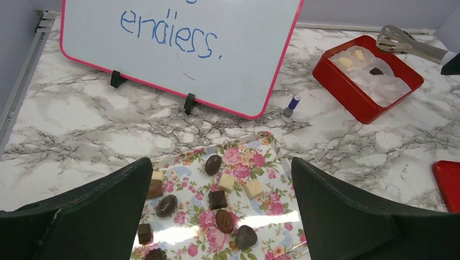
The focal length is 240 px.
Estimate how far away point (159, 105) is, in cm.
46.0
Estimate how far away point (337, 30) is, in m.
0.689
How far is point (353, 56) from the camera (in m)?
0.595
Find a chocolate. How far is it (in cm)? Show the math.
Pixel: (166, 206)
Opposite edges: (159, 201), (173, 211)
Size in pixels = sqrt((173 - 159)**2 + (211 - 201)**2) = 17 px
Real size ~ 2.6 cm
Depth = focal length * real size / size in pixels = 240 * 2.6 / 17 = 36.7 cm
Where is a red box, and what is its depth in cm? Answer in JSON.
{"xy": [358, 103], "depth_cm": 49.8}
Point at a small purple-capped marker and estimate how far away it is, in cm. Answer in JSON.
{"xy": [288, 112], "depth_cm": 48.3}
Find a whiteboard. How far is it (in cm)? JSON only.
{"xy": [202, 48], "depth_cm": 42.0}
